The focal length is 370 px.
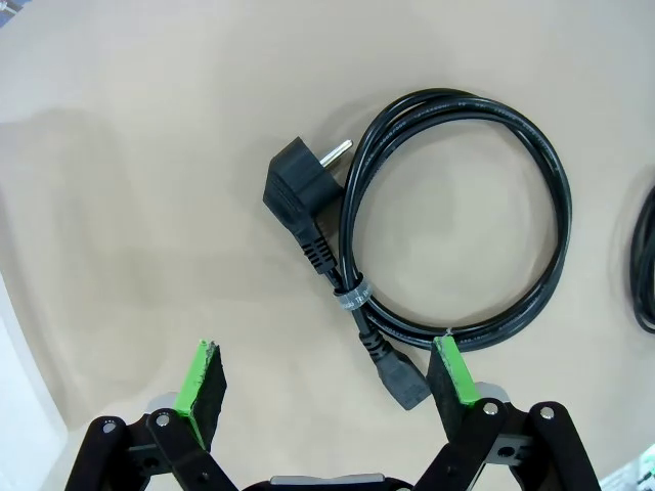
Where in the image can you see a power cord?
(553, 205)

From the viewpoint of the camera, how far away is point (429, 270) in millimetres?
214

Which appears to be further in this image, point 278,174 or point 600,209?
point 600,209

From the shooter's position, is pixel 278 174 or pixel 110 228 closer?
pixel 278 174

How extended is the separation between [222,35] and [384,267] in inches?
6.58

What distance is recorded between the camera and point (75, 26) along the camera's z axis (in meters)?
0.179

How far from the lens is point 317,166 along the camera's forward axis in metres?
0.174

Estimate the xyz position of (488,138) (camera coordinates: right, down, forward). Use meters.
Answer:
(0.095, -0.067, 0.198)

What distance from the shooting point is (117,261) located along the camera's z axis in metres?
0.212

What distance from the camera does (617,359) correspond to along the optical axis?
0.756 ft

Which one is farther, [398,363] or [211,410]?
[398,363]

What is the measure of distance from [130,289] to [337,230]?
138 millimetres

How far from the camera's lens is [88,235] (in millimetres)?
209

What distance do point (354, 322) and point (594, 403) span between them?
8.98 inches

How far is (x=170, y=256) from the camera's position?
0.212m

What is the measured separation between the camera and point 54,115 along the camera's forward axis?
192mm

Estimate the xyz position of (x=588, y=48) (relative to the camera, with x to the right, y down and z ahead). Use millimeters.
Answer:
(182, -142, 182)

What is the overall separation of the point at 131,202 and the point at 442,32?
21.3 cm
